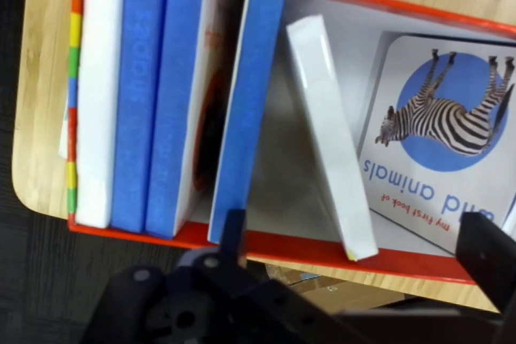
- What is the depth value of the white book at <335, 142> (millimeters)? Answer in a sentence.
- The distance between the lens and the white book at <335, 142> is 150 mm.
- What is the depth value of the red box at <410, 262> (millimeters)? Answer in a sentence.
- The distance between the lens and the red box at <410, 262> is 180 mm.
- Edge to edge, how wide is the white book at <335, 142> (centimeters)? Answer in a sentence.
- The real width of the white book at <335, 142> is roughly 1.5 cm.
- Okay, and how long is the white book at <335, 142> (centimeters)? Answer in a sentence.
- The length of the white book at <335, 142> is about 9.9 cm.
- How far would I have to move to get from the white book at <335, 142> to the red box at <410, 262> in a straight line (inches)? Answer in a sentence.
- Measured point to point, the white book at <335, 142> and the red box at <410, 262> are 2.8 in apart.
